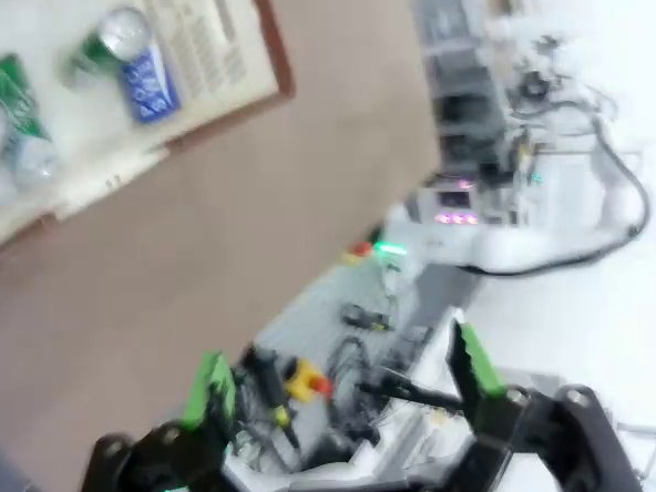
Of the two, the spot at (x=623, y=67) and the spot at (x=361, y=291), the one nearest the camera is the spot at (x=361, y=291).
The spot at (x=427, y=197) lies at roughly 338 centimetres from the camera.
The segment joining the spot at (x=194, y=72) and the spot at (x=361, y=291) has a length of 83 centimetres.
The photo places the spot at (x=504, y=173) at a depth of 282 centimetres.
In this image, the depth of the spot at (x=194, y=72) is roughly 40 centimetres.
